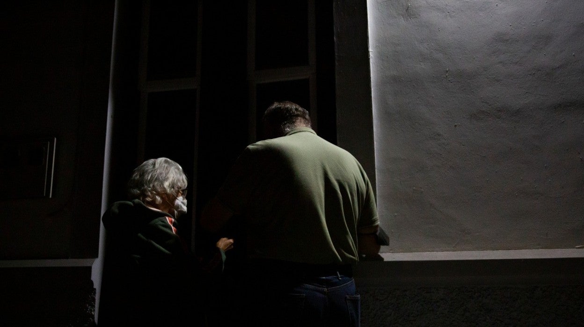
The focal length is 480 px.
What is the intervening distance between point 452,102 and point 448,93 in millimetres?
61

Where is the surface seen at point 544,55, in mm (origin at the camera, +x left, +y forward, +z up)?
(-1536, 2889, 655)

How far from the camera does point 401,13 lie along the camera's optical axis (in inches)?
120

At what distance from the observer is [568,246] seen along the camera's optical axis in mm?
2660

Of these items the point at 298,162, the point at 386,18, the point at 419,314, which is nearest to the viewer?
the point at 298,162

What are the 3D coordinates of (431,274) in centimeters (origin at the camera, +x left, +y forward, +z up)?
(-76, 258, -60)

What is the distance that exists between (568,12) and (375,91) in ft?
4.19

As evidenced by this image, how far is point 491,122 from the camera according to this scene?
2.84 metres

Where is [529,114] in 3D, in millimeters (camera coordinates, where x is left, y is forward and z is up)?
(-1413, 2826, 290)

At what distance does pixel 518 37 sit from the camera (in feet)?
9.63

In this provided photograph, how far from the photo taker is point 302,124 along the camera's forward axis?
238 centimetres

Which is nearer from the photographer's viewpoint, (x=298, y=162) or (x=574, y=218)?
(x=298, y=162)

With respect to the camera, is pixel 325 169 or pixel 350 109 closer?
pixel 325 169

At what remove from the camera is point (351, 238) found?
2.18 metres

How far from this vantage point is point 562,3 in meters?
2.95

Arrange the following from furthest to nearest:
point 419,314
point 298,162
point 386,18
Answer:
point 386,18
point 419,314
point 298,162

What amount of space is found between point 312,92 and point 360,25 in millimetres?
527

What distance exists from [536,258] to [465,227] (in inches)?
15.5

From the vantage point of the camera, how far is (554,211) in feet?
8.87

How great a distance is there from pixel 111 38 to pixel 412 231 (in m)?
2.37

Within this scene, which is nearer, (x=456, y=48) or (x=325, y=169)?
(x=325, y=169)

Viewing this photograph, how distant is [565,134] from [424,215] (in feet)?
3.11

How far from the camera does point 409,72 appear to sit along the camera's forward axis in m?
2.96
